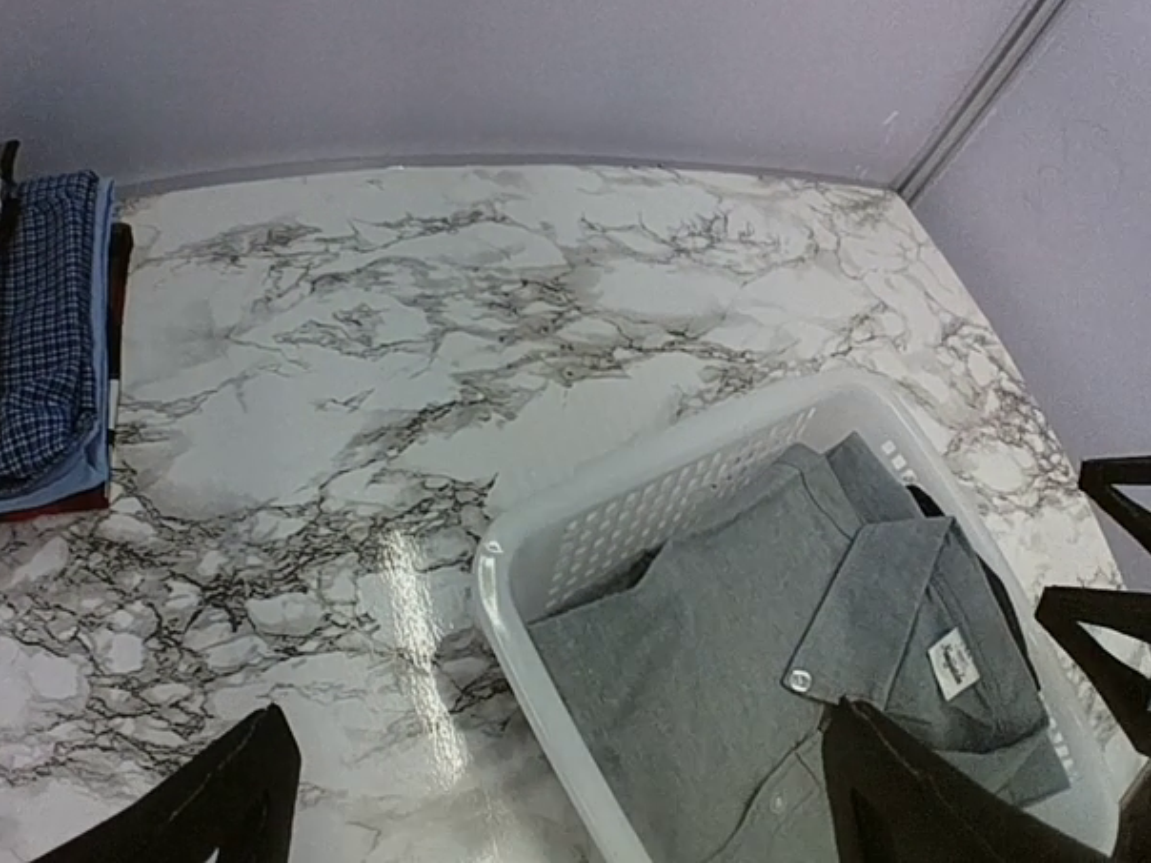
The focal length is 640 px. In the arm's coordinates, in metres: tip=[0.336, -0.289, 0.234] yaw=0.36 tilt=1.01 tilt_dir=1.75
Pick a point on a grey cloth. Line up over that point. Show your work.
Grey cloth: pixel (812, 597)
Where the gripper would land: (439, 765)
Error right in the picture ≈ 0.175 m
Error up in the picture ≈ 0.076 m
Picture right, in the arm's axes = (cos(yaw), sin(yaw)) = (cos(0.36), sin(0.36)) = (0.936, 0.352)
Picture up, in the arm's axes = (-sin(yaw), cos(yaw)) = (-0.352, 0.936)
Move = error right · picture right + error up · picture up = 0.175 · (0.936, 0.352) + 0.076 · (-0.352, 0.936) = (0.137, 0.133) m
Target = tip + move = (0.336, -0.289) + (0.137, 0.133) = (0.473, -0.156) m
Distance to move = √(0.137² + 0.133²) = 0.191 m
Lined up before moving (within 0.02 m)? 0.191 ≥ 0.02, so no
